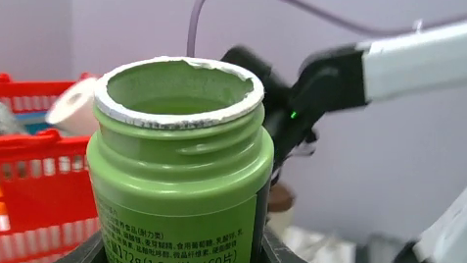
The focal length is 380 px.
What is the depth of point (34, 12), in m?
0.752
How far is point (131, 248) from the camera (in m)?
0.097
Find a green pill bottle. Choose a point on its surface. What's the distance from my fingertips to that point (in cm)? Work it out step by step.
Where the fingertips would meet: at (186, 236), depth ~ 14.9 cm
Green pill bottle: at (179, 151), depth ~ 8.1 cm
Forward = object depth - fingertip depth = 8.1 - 14.9 = -6.8 cm
Right of the fingertips ~ 0.1 cm
Down from the fingertips ~ -2.6 cm
Total distance = sqrt(forward**2 + right**2 + down**2) = sqrt((-6.8)**2 + 0.1**2 + (-2.6)**2) = 7.3 cm
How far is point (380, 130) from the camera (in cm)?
70.1
